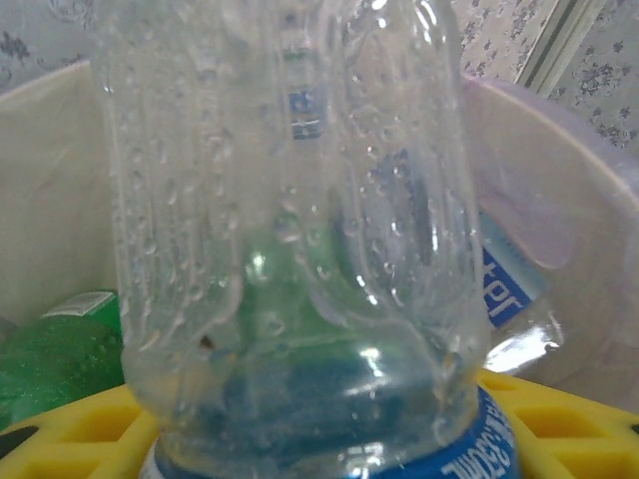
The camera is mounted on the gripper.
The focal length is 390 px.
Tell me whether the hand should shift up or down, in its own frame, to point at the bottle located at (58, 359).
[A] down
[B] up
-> [A]
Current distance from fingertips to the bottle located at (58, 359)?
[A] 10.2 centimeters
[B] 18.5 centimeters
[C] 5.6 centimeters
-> [A]
